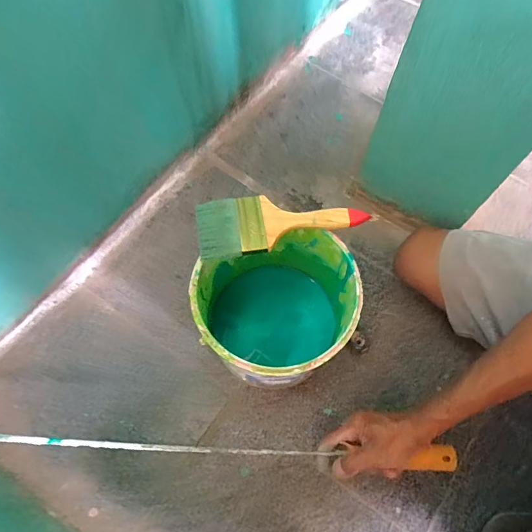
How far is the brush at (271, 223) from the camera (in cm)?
41.6
